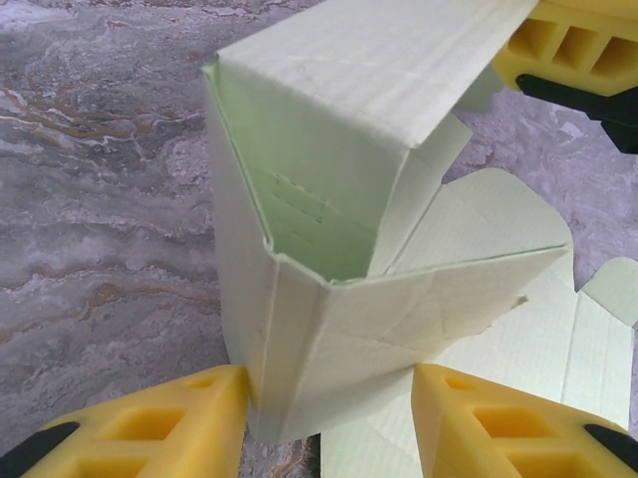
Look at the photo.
Along the optical axis, the point at column 464, row 325 is offset behind the paper box at column 329, row 149 by 2.7 cm.
In camera coordinates, the point at column 77, row 85 has a depth of 16.8 cm.
The range from the camera to the point at column 517, row 382 is 18.5 cm.
The distance from the camera to the point at column 137, row 334 is 12.9 cm.
